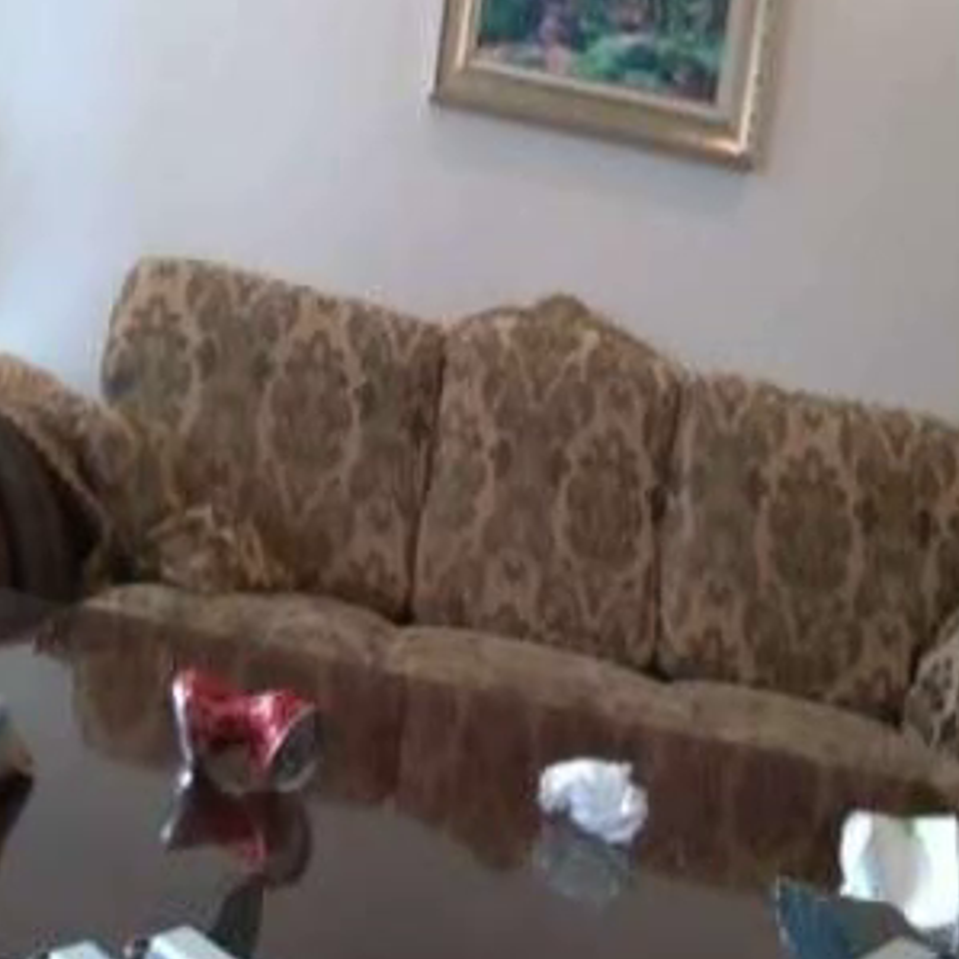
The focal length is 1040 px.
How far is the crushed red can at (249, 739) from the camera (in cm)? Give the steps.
Real size ≈ 10.6 cm
Opposite edges: (176, 723), (320, 756)
Size in the image = √((320 − 176)² + (756 − 723)²) = 148 px
Distance from the camera = focal length × real size ÷ size in the image = 1040 × 10.6 ÷ 148 = 74.5 cm
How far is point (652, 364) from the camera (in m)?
2.334
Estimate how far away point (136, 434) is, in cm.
189.4
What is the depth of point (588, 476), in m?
2.255
